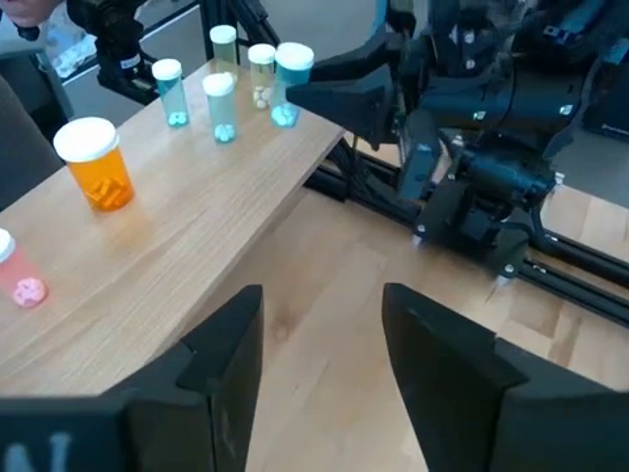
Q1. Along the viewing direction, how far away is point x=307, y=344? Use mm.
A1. ~443 mm

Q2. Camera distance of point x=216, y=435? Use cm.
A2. ~6.0 cm

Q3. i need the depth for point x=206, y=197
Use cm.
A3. ~36.4 cm

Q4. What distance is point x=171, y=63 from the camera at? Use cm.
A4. ~38.5 cm

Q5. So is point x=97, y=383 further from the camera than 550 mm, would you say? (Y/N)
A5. N

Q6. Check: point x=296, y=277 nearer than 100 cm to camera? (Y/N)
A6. Y

